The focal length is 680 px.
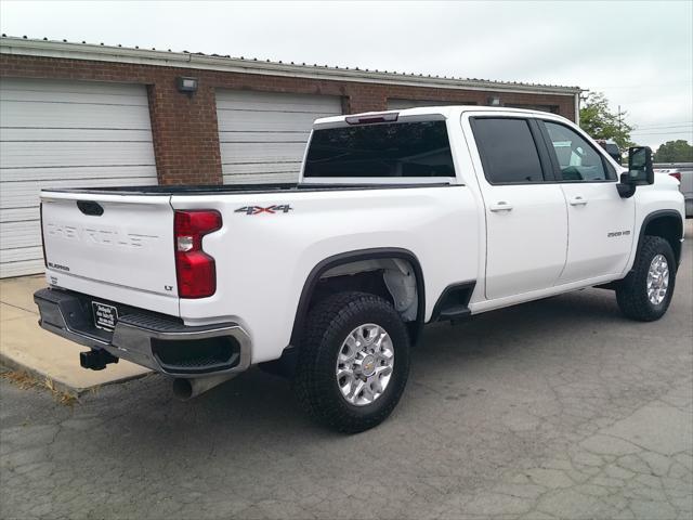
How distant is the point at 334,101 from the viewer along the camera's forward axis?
13.2 metres

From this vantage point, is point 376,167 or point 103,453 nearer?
point 103,453

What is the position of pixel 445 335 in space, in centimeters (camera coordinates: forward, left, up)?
(648, -94, -72)

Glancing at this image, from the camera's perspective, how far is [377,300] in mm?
4215

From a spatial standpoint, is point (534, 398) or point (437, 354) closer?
point (534, 398)

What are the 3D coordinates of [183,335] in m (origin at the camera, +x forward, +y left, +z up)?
(3.33, 0.79, -0.37)

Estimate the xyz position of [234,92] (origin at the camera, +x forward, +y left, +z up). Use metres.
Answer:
(11.59, 1.90, 2.84)

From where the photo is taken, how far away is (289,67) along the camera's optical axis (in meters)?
11.9

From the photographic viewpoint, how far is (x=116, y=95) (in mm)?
10188

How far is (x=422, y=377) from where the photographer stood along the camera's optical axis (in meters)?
5.24

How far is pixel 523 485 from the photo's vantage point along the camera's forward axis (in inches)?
137

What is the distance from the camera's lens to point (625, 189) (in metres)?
6.06

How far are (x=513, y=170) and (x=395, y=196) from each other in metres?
1.42

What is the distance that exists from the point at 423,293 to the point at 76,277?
2.18 metres

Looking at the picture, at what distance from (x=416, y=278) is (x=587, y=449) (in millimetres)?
1453

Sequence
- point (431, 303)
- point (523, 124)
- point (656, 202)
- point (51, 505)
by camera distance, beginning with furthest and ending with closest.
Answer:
point (656, 202)
point (523, 124)
point (431, 303)
point (51, 505)

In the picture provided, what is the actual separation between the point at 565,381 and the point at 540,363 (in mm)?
476

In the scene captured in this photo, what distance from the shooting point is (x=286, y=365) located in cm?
384

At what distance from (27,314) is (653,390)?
6.04 metres

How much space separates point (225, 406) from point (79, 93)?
6783mm

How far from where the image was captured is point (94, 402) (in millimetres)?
4840

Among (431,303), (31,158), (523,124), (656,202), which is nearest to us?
(431,303)
